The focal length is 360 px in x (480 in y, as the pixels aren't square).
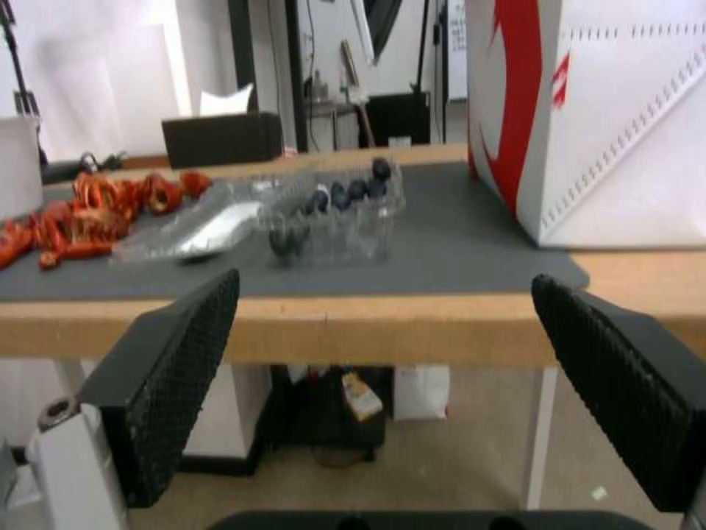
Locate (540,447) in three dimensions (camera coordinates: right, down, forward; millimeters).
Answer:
(455, 327, 852)

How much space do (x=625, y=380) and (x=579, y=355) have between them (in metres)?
0.017

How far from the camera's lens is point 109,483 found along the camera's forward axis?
0.064 m

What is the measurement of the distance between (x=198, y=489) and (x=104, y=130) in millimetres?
814

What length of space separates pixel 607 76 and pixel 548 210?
62 mm

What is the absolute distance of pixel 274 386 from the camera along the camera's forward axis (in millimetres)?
1260

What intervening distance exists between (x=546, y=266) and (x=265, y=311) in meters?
0.167

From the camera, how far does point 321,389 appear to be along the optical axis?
1285mm

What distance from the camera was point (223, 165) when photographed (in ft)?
2.467

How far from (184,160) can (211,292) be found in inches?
29.40

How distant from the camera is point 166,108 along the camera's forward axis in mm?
813

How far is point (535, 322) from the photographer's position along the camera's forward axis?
0.559ft

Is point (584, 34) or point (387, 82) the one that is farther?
point (387, 82)

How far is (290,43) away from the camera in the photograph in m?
1.311

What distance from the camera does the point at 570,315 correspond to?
0.326 ft

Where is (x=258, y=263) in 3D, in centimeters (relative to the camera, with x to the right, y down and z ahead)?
(-6.8, -0.2, 25.3)

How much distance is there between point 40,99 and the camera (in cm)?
86.1

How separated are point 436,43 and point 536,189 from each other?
8.323 ft

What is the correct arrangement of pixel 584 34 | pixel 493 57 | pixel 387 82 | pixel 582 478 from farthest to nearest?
pixel 387 82
pixel 582 478
pixel 493 57
pixel 584 34

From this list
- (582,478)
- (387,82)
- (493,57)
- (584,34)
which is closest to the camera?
(584,34)

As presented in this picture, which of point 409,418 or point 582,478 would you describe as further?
point 409,418

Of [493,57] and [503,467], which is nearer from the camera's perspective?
[493,57]

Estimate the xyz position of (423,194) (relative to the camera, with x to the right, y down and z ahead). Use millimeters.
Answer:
(78, -61, 391)
